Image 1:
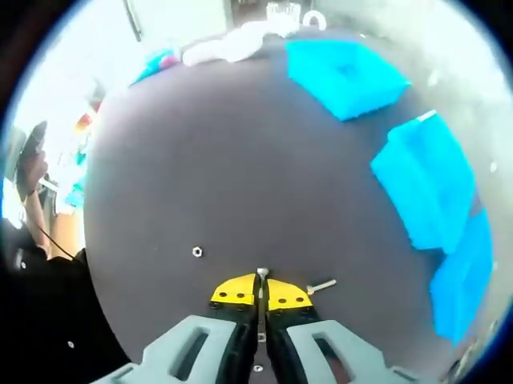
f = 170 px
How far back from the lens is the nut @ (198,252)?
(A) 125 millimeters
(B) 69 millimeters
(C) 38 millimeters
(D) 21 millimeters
(A)
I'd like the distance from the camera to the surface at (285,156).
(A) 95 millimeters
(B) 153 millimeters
(B)
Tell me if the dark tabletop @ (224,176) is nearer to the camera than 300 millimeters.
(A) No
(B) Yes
(B)
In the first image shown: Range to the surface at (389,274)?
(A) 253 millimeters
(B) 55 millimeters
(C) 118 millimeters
(C)
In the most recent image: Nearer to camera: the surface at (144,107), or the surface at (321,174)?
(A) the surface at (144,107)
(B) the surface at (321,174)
(B)
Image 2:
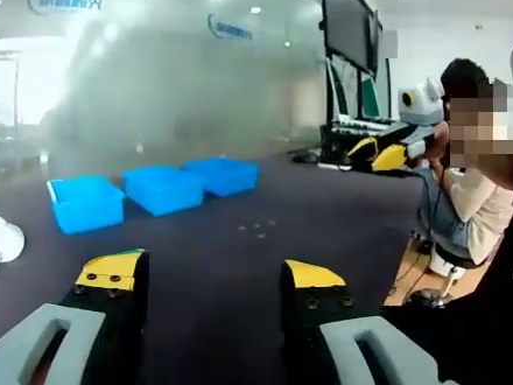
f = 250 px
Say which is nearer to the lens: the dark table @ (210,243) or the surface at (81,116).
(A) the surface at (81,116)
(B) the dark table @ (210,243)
(B)
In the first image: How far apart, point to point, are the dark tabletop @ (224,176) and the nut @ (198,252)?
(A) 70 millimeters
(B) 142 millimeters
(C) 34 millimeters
(A)
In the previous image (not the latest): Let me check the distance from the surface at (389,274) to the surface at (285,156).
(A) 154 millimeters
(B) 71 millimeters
(A)
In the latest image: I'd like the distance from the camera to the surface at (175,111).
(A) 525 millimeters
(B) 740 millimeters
(B)
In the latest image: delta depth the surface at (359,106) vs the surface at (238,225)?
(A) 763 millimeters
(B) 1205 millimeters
(A)
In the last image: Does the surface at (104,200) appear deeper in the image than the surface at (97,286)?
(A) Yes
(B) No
(A)
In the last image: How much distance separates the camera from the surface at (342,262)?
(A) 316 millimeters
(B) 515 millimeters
(A)
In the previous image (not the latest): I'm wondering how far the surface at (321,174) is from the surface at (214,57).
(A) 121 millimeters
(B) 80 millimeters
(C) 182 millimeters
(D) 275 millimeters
(D)
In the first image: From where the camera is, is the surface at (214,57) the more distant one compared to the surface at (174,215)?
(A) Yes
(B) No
(A)
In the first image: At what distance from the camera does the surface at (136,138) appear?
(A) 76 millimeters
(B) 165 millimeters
(B)
